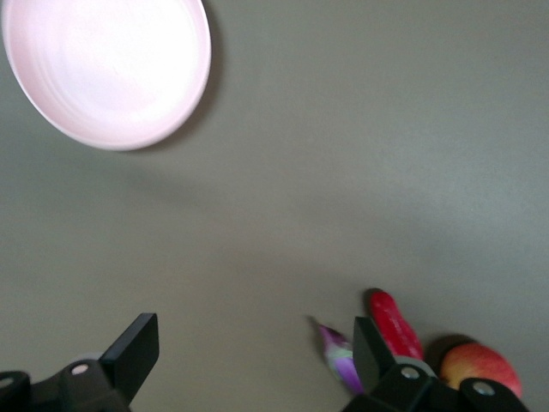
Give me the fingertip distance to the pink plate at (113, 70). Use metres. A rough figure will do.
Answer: 0.31 metres
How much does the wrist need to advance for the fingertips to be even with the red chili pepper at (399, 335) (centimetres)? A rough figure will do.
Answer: 21 centimetres
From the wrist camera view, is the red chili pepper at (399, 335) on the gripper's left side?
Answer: No
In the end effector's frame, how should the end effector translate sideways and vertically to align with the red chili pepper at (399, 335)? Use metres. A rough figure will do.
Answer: Right: 0.15 metres and down: 0.10 metres
